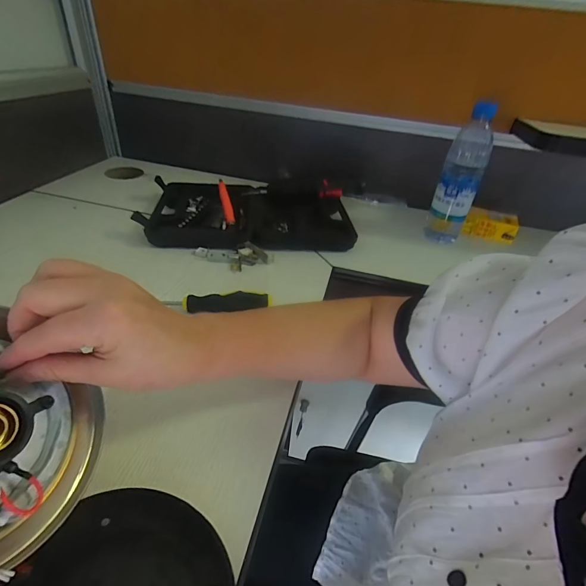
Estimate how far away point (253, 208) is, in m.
0.603
